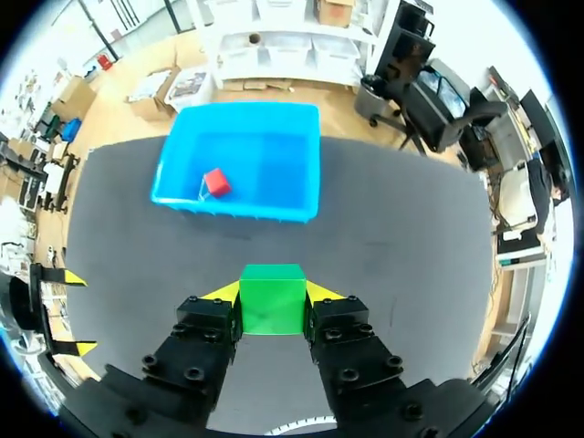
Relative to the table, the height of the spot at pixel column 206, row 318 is 7.8 in.
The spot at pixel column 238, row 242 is 0.0 in above the table.
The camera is 10.9 in above the table.
